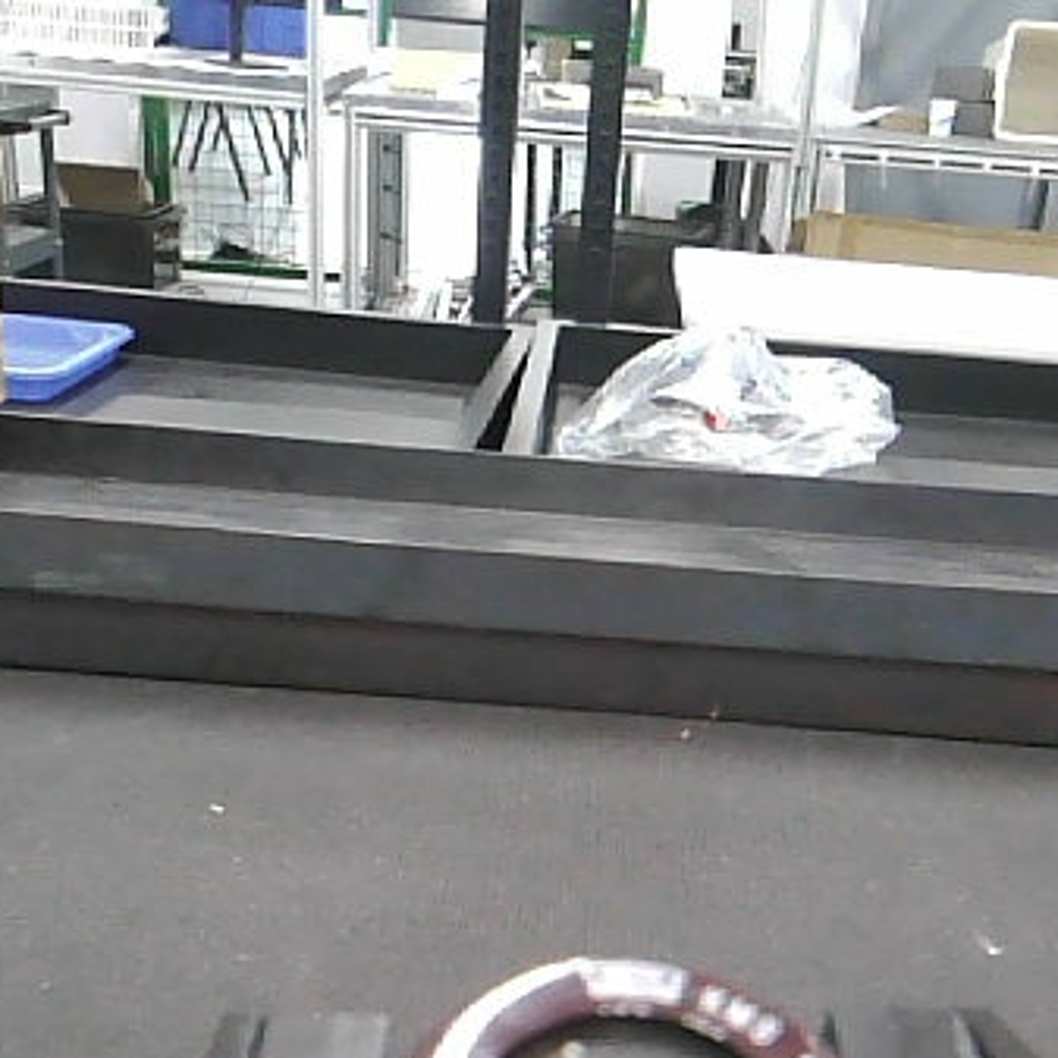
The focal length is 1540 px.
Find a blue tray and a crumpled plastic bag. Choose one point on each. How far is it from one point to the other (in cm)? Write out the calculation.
Blue tray: pixel (64, 356), depth ≈ 153.8 cm
Crumpled plastic bag: pixel (726, 400), depth ≈ 141.3 cm
Gap across the image ≈ 65.2 cm
Depth gap = 153.8 - 141.3 = 12.5 cm
Total distance = sqrt(gap across the image^2 + depth gap^2) = sqrt(65.2^2 + 12.5^2) = 66.4 cm
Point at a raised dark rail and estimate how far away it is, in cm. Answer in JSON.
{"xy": [607, 594], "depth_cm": 70.3}
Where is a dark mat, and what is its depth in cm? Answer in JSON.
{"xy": [76, 912], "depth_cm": 55.3}
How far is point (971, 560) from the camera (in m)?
0.956
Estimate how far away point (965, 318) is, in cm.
197.2
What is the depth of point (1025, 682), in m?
0.725
